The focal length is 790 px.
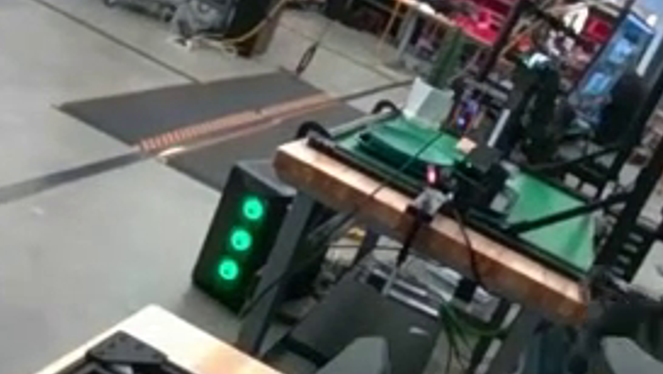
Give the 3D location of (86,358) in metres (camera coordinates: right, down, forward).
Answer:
(-0.239, 0.171, 0.806)

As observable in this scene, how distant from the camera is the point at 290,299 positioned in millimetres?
2484

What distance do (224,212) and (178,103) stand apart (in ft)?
5.549

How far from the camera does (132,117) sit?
377.5cm

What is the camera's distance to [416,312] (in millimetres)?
2671

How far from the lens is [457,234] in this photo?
1760 mm

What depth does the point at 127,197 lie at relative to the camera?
3062mm

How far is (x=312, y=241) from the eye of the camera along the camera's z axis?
7.173 ft

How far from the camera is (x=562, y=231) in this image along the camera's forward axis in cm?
194.9

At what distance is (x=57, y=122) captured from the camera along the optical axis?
3.436 m

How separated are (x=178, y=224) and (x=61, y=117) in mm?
846

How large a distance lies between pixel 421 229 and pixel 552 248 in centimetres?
33.8

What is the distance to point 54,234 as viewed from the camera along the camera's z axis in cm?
263.1

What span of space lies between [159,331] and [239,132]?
3.280 metres

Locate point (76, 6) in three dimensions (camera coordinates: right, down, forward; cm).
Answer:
(-149.7, -107.2, 502.4)

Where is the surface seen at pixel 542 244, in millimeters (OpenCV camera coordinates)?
(505, 135, 1821)
